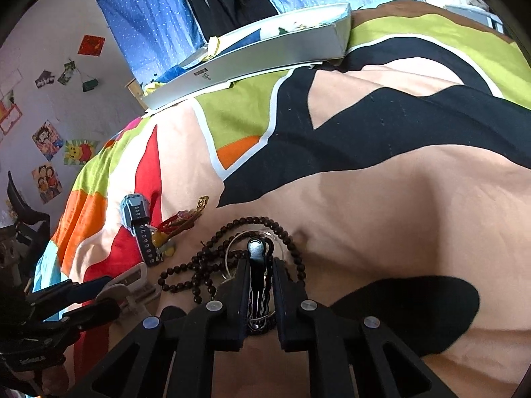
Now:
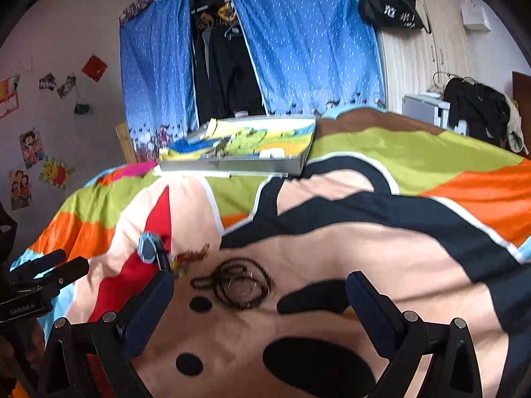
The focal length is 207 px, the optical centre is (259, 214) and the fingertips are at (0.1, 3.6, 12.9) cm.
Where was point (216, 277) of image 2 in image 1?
[204, 265]
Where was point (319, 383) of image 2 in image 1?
out of view
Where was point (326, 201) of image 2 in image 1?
[406, 97]
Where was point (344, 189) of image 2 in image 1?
[427, 82]
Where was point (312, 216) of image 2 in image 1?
[385, 128]
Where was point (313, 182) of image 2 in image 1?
[369, 72]
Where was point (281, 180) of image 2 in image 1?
[311, 71]
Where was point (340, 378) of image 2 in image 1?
out of view
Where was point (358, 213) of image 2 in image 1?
[469, 127]
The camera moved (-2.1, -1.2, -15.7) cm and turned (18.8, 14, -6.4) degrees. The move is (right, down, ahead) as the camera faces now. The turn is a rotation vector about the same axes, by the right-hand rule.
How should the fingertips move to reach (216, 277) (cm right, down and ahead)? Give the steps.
Match in image 1: (204, 265)
Lens distortion: small
Corrected for the turn = (204, 265) rotated by (-18.8, -14, 6.4) degrees = (118, 346)
Shift in x = 118 - 216 = -98 px
Pixels from centre = 118 - 259 = -141 px
Depth = (focal length · move right - pixels from centre · move ahead) / shift = (207 · (-2.1) - (-141) · (-15.7)) / (-98) = (-434.7 - 2213.7) / (-98) = -2648.4 / (-98) = 27.0 cm
Right of the camera ≈ -5.9 cm
Down from the camera ≈ 8.7 cm
Offset = (right, down, depth) - fingertips = (-5.9, 8.7, 27.0) - (0.1, 3.6, 12.9) = (-6.0, 5.1, 14.1) cm
Between the fingers? no
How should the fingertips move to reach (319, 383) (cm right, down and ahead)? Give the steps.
Match in image 1: out of view, so can't triangulate
Depth by eye ≈ 12.7 cm
Right of the camera ≈ 5.1 cm
Down from the camera ≈ 14.5 cm
Offset = (right, down, depth) - fingertips = (5.1, 14.5, 12.7) - (0.1, 3.6, 12.9) = (5.0, 10.9, -0.2) cm
Between the fingers? no
